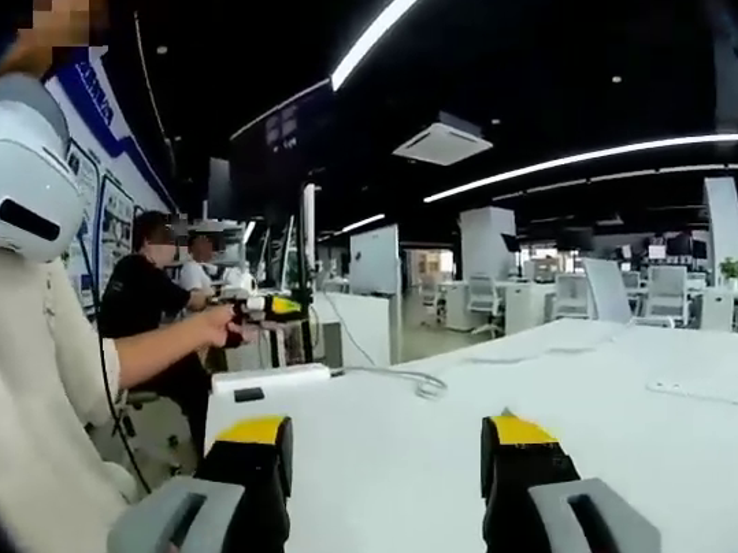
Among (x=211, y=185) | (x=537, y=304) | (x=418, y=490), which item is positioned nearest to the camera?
(x=418, y=490)

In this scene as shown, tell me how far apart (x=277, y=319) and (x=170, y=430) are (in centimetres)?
165.9

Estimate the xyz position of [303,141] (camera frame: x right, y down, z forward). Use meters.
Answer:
(-0.226, -0.457, 0.887)

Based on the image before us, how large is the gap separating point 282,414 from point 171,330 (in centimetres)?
25.5

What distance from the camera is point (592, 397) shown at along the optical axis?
0.998 ft

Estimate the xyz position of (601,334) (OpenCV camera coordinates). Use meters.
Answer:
(0.673, 0.162, 0.625)

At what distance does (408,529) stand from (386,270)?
238.2cm

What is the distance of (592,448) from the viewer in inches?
7.70

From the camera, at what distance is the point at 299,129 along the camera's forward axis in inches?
35.03

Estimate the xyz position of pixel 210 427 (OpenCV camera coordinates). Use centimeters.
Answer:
(-21.2, 19.4, 29.9)

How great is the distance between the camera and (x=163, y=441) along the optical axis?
1158mm

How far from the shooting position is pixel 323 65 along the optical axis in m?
2.058

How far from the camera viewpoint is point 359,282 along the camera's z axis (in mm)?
2988

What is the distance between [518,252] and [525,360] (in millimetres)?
4392

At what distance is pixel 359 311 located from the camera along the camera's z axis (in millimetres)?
2042

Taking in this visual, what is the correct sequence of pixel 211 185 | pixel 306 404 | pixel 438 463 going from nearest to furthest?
pixel 438 463 < pixel 306 404 < pixel 211 185

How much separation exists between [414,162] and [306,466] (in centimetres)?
437.2

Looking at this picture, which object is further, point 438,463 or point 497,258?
point 497,258

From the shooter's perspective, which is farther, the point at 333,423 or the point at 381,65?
the point at 381,65

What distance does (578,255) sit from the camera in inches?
130.44

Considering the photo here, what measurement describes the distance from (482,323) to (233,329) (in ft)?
12.925

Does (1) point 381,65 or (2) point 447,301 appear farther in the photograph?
(2) point 447,301

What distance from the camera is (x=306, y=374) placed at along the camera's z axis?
499 mm
